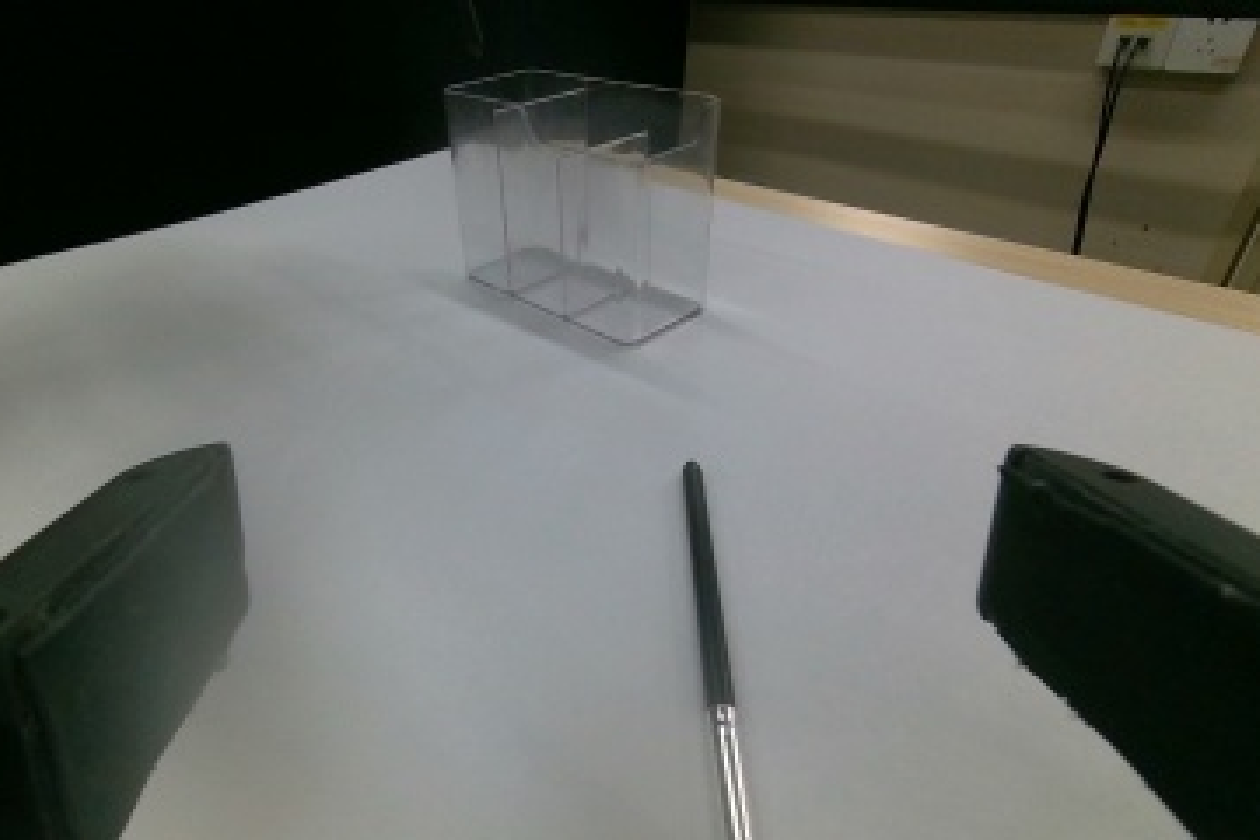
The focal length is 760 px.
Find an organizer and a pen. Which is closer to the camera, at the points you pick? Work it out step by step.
Organizer: pixel (586, 152), depth ≈ 31.6 cm
Pen: pixel (698, 533), depth ≈ 24.1 cm
Compare the depths: 24.1 < 31.6
Closer: pen
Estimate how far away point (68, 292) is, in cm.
44.8
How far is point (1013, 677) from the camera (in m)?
0.19
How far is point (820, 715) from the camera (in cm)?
18.9
